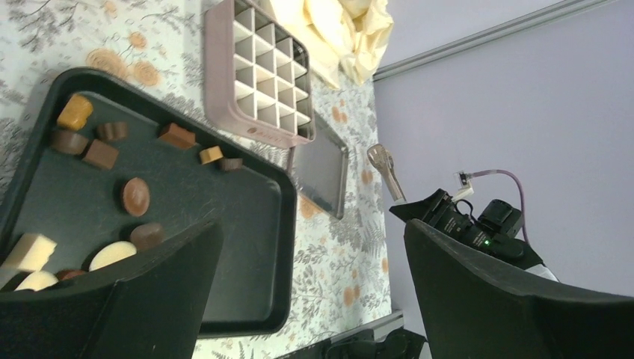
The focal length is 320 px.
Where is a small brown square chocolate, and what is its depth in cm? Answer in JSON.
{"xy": [102, 153], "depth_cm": 29.5}
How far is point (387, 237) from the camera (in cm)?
93.6
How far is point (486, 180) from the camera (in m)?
0.842
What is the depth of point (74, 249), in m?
0.280
